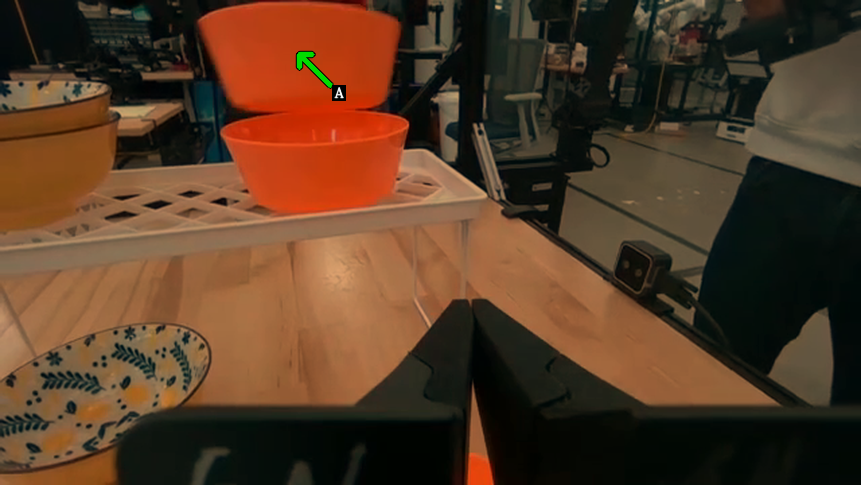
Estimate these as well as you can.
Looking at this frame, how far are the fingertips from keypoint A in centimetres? About 18.0 centimeters
